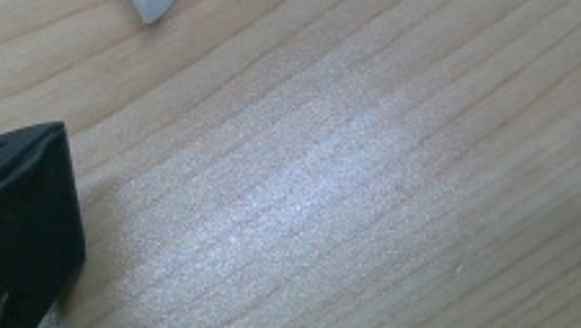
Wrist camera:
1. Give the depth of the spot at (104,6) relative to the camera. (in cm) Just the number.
11.8
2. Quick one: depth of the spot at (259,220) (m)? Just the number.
0.100
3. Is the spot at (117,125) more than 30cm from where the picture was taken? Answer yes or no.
no
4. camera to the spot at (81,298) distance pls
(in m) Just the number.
0.096
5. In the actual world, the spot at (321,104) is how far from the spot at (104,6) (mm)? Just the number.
50
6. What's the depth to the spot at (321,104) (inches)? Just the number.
4.2
